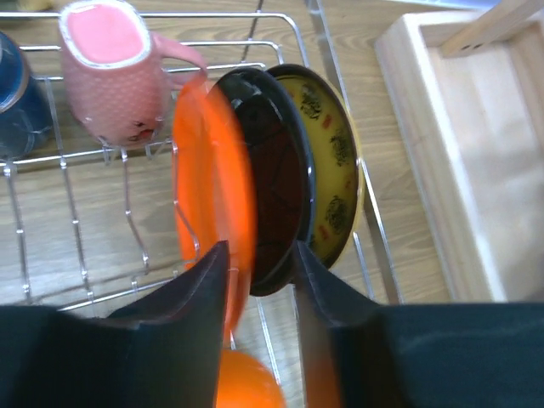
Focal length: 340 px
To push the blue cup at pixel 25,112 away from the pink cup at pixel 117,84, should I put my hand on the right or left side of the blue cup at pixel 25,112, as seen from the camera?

right

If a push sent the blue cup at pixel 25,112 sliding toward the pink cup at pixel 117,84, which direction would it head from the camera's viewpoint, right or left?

right

